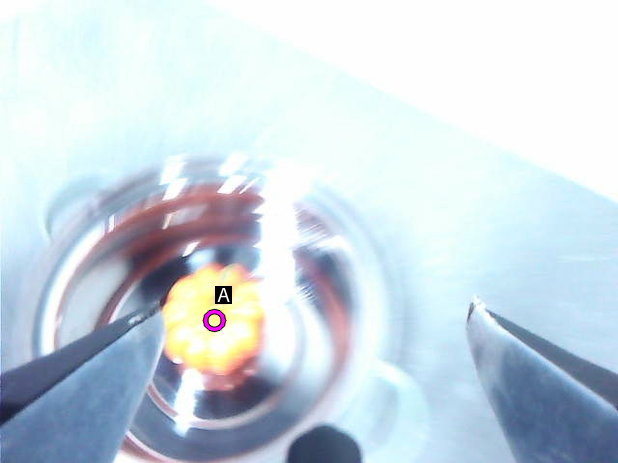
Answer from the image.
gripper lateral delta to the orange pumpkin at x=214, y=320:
Left 7.0 centimeters.
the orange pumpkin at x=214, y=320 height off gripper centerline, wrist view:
Down 9.6 centimeters.
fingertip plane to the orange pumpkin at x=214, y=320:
14.5 centimeters.
